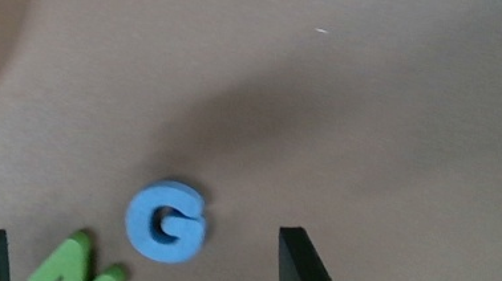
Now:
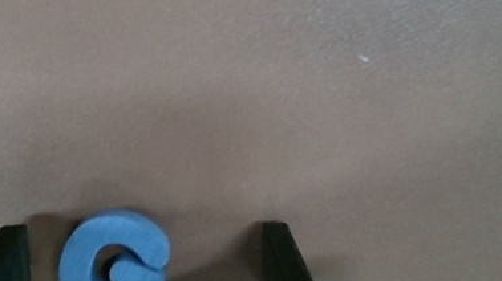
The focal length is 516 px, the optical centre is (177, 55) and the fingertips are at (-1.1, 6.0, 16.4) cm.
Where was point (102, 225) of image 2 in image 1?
[151, 195]
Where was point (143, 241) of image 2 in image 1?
[182, 201]
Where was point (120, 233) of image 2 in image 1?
[164, 199]
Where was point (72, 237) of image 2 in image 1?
[130, 207]
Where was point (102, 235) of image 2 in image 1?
[152, 201]
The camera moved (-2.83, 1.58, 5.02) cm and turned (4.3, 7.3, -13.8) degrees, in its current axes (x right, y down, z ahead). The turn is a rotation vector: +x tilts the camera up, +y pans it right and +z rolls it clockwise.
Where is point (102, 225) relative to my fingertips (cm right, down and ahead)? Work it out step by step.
Same point in image 1: (151, 195)
Lens distortion: small
Without the rotation = (151, 195) rotated by (-4.3, -7.3, 13.8) degrees = (44, 221)
Parallax in x = 44 - 102 = -58 px
Pixels from centre = 44 - 177 = -133 px
Depth = (focal length * move right - pixels from centre * move ahead) / parallax = (516 * (-2.83) - (-133) * 5.02) / (-58) = (-1460.28 - (-667.66)) / (-58) = -792.62 / (-58) = 13.7 cm
Right of the camera = (x - centre x) * depth / focal length = (102 - 177) * 13.7 / 516 = -2.0 cm
Down from the camera = (y - centre y) * depth / focal length = (225 - 55) * 13.7 / 516 = 4.5 cm
Offset = (right, down, depth) - fingertips = (-2.0, 4.5, 13.7) - (-1.1, 6.0, 16.4) = (-0.9, -1.5, -2.7) cm
Between the fingers? maybe
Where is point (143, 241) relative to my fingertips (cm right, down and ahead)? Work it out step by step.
Same point in image 1: (182, 201)
Lens distortion: small
Without the rotation = (182, 201) rotated by (-4.3, -7.3, 13.8) degrees = (75, 234)
Parallax in x = 75 - 143 = -68 px
Pixels from centre = 75 - 177 = -102 px
Depth = (focal length * move right - pixels from centre * move ahead) / parallax = (516 * (-2.83) - (-102) * 5.02) / (-68) = (-1460.28 - (-512.04)) / (-68) = -948.24 / (-68) = 13.9 cm
Right of the camera = (x - centre x) * depth / focal length = (143 - 177) * 13.9 / 516 = -0.9 cm
Down from the camera = (y - centre y) * depth / focal length = (241 - 55) * 13.9 / 516 = 5.0 cm
Offset = (right, down, depth) - fingertips = (-0.9, 5.0, 13.9) - (-1.1, 6.0, 16.4) = (0.2, -1.0, -2.5) cm
Between the fingers? maybe
